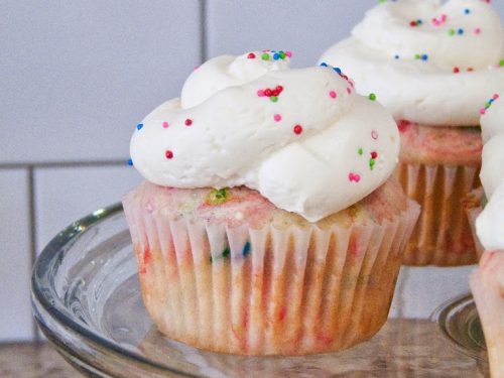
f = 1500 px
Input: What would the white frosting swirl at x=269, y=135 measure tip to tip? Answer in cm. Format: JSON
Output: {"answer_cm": 5.9}
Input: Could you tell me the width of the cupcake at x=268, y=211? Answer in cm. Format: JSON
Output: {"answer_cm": 6.9}
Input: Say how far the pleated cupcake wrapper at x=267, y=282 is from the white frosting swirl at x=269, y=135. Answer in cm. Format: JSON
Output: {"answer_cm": 3.7}
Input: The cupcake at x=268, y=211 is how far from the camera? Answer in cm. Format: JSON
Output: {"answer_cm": 33.8}
